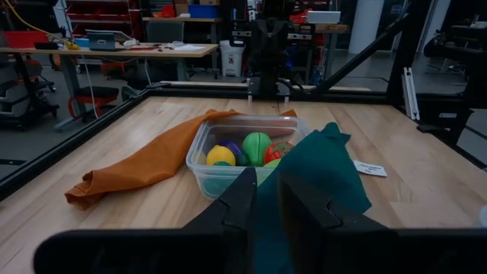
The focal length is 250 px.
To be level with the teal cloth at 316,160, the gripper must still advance 16.2 cm.
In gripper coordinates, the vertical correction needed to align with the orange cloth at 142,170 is 12.1 cm down.
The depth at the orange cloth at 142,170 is 38.5 cm.
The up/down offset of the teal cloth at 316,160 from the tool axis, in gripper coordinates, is 6.5 cm down.
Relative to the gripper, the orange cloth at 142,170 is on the left.
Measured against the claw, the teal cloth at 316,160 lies right.
